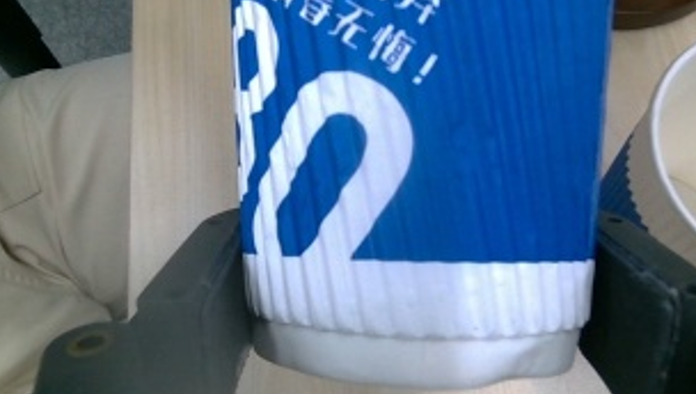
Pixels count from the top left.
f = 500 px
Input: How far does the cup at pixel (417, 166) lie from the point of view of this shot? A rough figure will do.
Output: 0.07 m
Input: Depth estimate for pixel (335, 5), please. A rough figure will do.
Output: 0.07 m
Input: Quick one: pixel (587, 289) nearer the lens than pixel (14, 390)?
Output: yep
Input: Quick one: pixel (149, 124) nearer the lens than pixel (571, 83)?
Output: nope
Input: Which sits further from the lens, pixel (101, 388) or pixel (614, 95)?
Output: pixel (614, 95)
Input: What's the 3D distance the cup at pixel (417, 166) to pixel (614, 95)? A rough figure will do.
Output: 0.21 m
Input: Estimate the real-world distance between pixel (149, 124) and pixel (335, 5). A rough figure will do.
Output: 0.22 m
